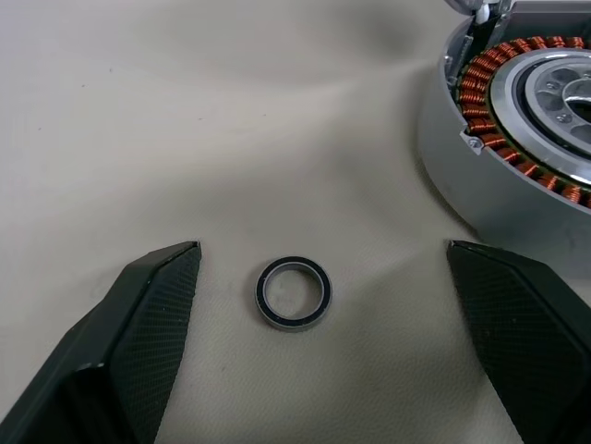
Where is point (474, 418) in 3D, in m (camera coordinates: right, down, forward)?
(0.040, 0.044, 0.080)

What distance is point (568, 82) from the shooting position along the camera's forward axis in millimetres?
105

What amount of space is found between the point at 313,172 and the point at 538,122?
2.54 inches

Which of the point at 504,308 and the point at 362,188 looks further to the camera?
the point at 362,188

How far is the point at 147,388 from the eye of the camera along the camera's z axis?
0.216ft

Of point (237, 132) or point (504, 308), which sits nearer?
point (504, 308)

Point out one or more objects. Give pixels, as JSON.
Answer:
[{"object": "small black O-ring", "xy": [293, 291]}]

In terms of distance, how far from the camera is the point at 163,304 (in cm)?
7.4

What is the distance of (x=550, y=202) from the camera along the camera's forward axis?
81 mm

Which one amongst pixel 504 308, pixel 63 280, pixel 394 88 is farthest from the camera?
pixel 394 88

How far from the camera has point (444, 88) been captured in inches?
3.91

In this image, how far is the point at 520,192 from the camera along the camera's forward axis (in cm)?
8.5

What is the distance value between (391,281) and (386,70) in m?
0.088

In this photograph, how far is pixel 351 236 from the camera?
0.106 meters

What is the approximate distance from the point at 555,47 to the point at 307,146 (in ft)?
0.281

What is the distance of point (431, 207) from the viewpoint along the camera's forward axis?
11.1 cm

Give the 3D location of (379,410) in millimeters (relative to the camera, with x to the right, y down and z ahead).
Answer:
(19, 42, 81)

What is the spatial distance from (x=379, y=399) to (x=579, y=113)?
9.8cm
